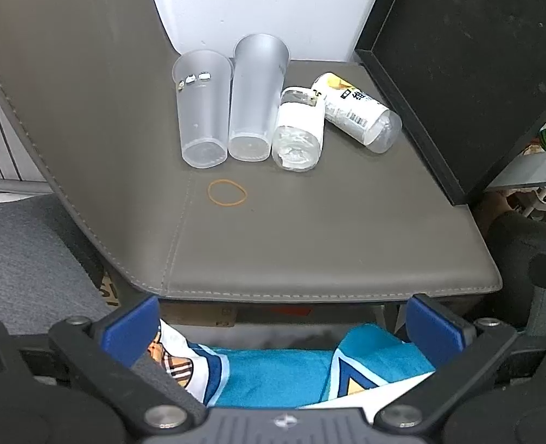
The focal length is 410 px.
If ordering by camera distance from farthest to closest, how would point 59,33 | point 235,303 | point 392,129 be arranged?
1. point 392,129
2. point 235,303
3. point 59,33

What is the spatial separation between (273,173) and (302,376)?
10.12 inches

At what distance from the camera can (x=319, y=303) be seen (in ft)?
1.325

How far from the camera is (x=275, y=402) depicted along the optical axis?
12.47 inches

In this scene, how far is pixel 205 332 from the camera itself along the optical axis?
0.411m

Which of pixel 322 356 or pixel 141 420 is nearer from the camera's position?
pixel 141 420

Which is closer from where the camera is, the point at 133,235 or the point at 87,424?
the point at 87,424

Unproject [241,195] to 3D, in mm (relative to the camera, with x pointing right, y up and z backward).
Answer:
(-37, 31, -475)

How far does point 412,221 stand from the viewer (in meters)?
0.480

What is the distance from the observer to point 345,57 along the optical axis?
69.9cm

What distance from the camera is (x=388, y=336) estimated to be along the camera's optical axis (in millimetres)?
400

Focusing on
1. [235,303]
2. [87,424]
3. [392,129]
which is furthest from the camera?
[392,129]

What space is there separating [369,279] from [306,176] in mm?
155

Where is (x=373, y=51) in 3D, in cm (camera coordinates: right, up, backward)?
(18.1, 30.5, -66.8)

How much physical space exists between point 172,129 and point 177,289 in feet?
0.691

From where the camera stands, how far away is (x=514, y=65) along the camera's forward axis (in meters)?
0.406

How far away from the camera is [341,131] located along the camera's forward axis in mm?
558

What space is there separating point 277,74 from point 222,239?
0.249 metres

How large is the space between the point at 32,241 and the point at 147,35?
33.6 cm

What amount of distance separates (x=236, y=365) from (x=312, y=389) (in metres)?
0.068

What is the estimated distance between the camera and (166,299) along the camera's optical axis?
38.7 cm

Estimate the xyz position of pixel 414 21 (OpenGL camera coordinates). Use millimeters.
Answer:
(225, 316, -559)

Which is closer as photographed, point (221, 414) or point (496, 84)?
point (221, 414)
